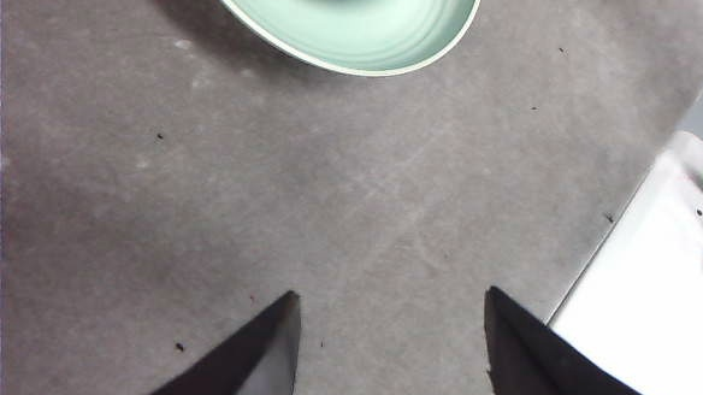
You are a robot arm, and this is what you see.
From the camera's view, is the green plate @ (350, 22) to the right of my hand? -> No
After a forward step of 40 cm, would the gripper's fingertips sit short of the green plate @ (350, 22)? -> No
